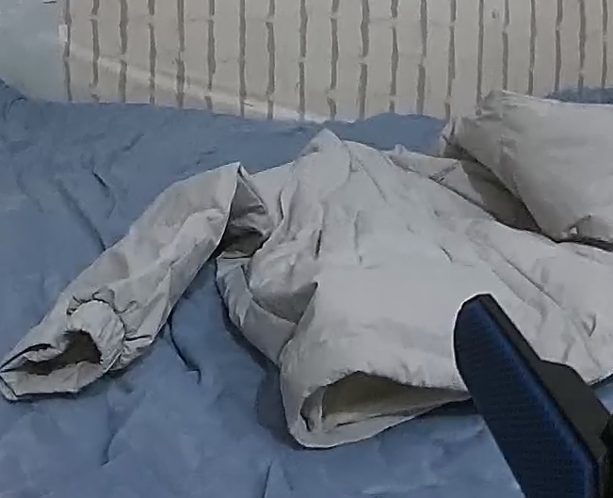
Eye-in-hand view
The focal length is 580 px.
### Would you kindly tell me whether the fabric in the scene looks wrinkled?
Yes, it does.

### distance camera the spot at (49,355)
39.0 cm.

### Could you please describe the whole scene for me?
A pale, off-white jacket is spread out on rumpled blue fabric, with one sleeve stretched out to the left. Behind it is a light surface with darker vertical stripes. A dark blue and black gripper finger reaches in at the lower right.

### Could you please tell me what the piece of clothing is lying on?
On blue fabric

